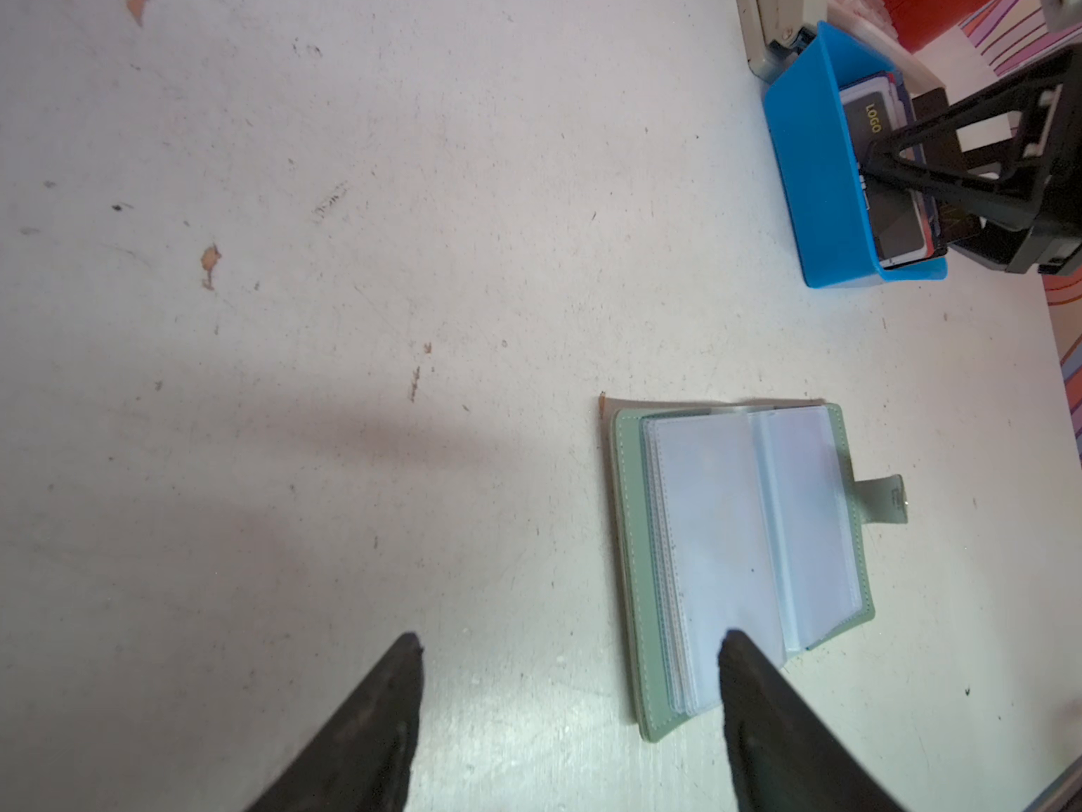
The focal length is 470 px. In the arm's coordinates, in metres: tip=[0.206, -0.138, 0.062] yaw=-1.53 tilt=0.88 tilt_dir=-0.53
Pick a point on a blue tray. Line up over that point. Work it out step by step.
Blue tray: pixel (816, 175)
Where the gripper would land: (466, 620)
Gap right in the picture ≈ 0.176 m
Gap up in the picture ≈ 0.195 m
Picture right, in the arm's axes = (cos(yaw), sin(yaw)) = (cos(-1.53), sin(-1.53)) = (0.041, -0.999)
Picture up, in the arm's axes = (-sin(yaw), cos(yaw)) = (0.999, 0.041)
Move = gap right · picture right + gap up · picture up = 0.176 · (0.041, -0.999) + 0.195 · (0.999, 0.041) = (0.202, -0.168) m
Goal = tip + move = (0.206, -0.138) + (0.202, -0.168) = (0.408, -0.306) m
Length of the move = √(0.202² + (-0.168)²) = 0.263 m
Already lined up (within 0.02 m)? 0.263 ≥ 0.02, so no
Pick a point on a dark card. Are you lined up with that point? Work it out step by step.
Dark card: pixel (870, 119)
Where the gripper would land: (466, 620)
Gap right in the picture ≈ 0.207 m
Gap up in the picture ≈ 0.231 m
Picture right, in the arm's axes = (cos(yaw), sin(yaw)) = (cos(-1.53), sin(-1.53)) = (0.041, -0.999)
Picture up, in the arm's axes = (-sin(yaw), cos(yaw)) = (0.999, 0.041)
Move = gap right · picture right + gap up · picture up = 0.207 · (0.041, -0.999) + 0.231 · (0.999, 0.041) = (0.239, -0.197) m
Goal = tip + move = (0.206, -0.138) + (0.239, -0.197) = (0.445, -0.335) m
Length of the move = √(0.239² + (-0.197)²) = 0.310 m
Lined up (within 0.02 m)? 0.310 ≥ 0.02, so no
